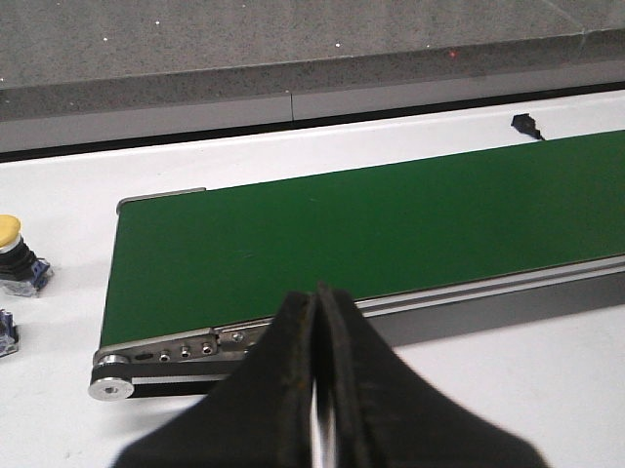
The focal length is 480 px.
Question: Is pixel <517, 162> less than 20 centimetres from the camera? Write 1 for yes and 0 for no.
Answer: 0

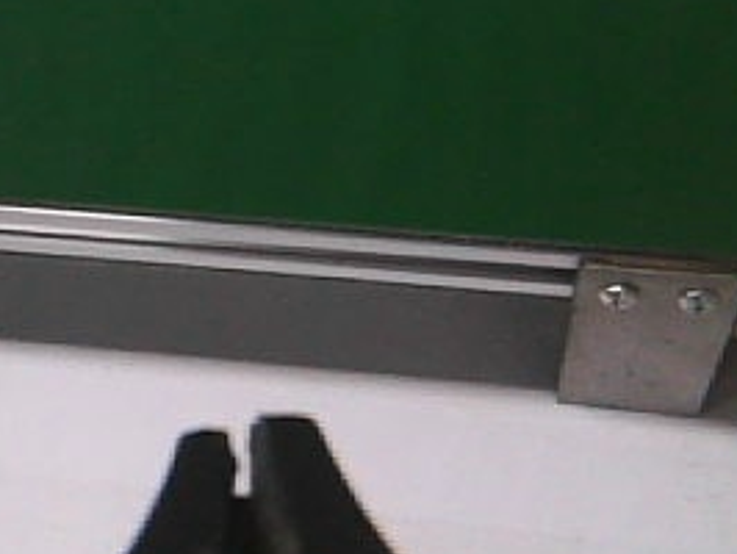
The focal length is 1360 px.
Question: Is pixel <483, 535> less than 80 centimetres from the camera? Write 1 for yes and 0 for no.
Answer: 1

